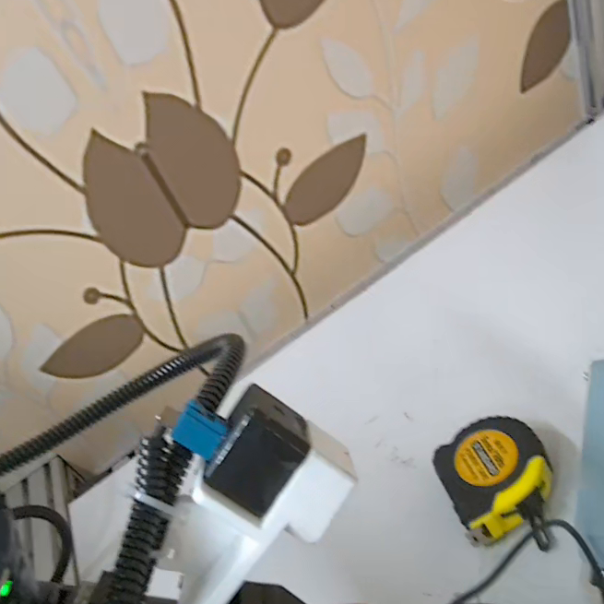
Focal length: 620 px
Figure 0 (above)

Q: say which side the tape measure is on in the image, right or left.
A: right
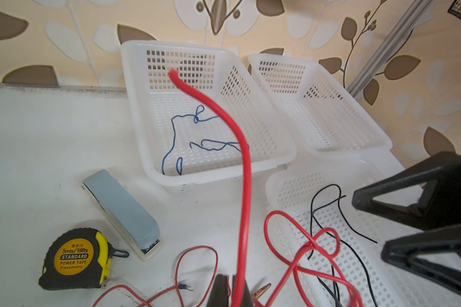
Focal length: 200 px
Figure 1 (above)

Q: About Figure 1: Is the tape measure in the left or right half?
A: left
